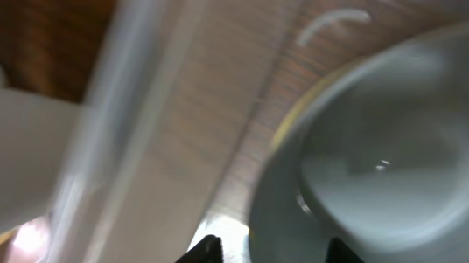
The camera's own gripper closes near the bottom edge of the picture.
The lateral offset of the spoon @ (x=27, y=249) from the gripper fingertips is 7 inches left.
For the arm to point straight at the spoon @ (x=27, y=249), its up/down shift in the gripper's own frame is 3 inches down.
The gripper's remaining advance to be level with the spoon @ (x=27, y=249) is 3 inches.
